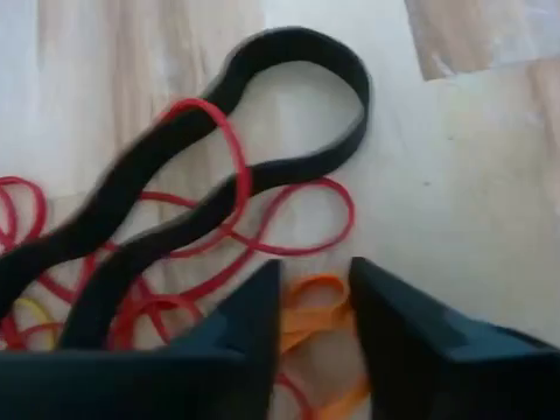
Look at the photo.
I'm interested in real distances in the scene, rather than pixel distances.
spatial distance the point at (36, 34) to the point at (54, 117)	3.4 centimeters.
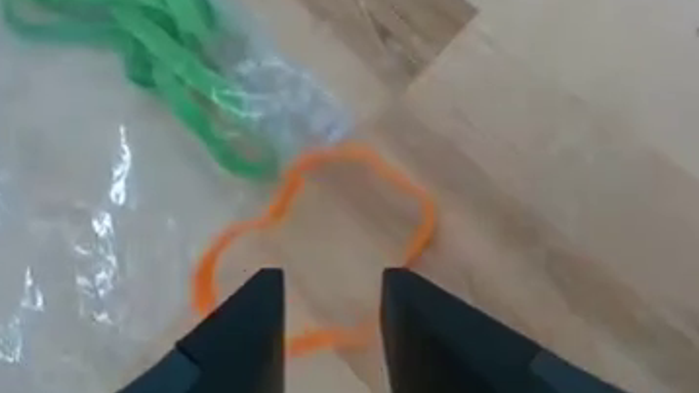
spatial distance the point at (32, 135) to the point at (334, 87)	10.5 centimeters.
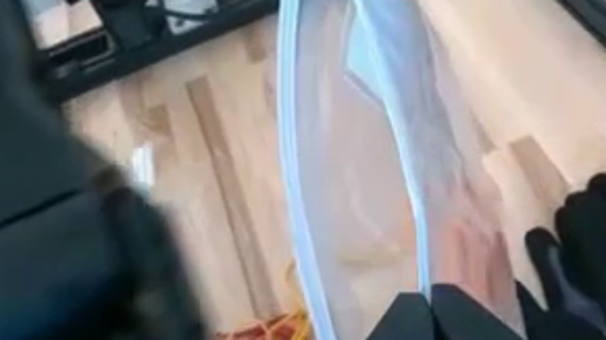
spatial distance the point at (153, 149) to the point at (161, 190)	5.4 centimeters.
